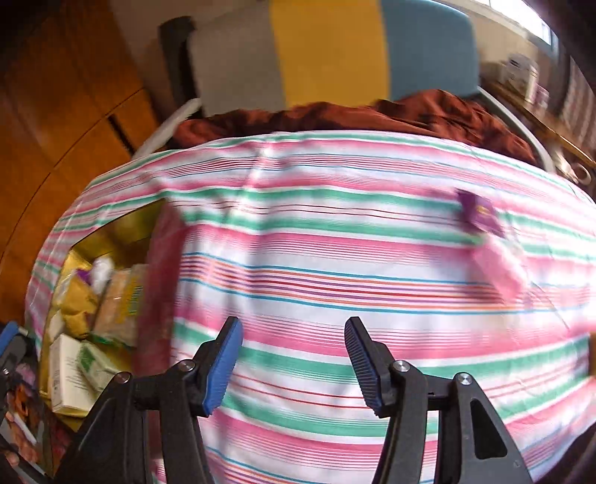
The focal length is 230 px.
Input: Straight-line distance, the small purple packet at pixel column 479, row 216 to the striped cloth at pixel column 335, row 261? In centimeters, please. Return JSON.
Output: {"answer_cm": 16.3}
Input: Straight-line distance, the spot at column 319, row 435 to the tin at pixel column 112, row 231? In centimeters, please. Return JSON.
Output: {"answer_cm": 35.8}
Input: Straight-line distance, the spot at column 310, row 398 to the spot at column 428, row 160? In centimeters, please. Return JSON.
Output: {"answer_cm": 32.3}
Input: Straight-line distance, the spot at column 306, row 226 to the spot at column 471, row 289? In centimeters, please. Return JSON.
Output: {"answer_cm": 18.0}
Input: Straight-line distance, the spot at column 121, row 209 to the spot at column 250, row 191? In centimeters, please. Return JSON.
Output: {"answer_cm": 29.8}
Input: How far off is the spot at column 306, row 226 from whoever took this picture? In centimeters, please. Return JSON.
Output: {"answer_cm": 23.3}
